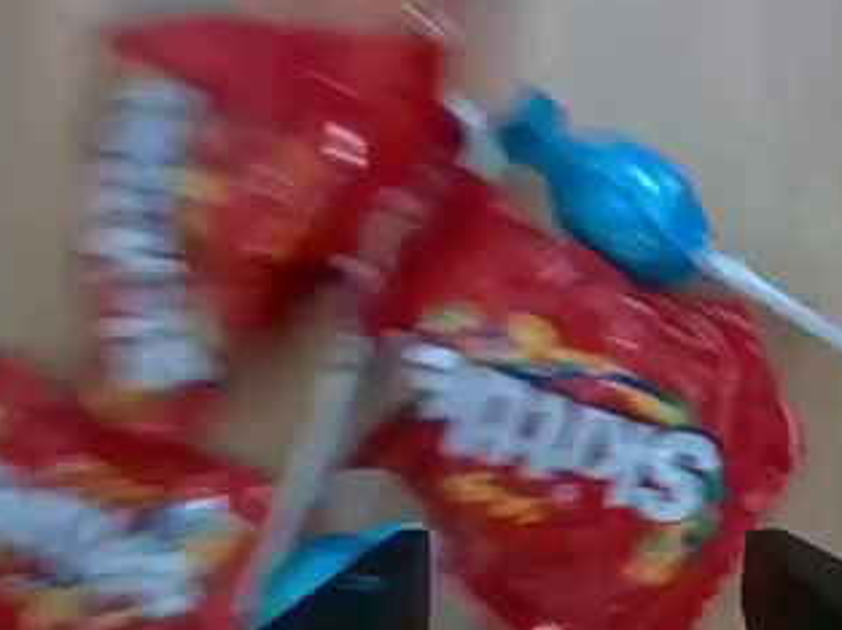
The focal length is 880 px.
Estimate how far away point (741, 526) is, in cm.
14.2
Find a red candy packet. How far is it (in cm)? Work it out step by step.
Position in the image: (593, 445)
Edges: (469, 590), (639, 290)
Span in the image = √((639 - 469)² + (590 - 290)²) = 345 px
True span ≈ 5.4 cm
Depth = focal length × true span / span in the image = 880 × 5.4 / 345 = 13.8 cm
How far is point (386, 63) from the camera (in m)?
0.147
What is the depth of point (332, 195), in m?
0.145
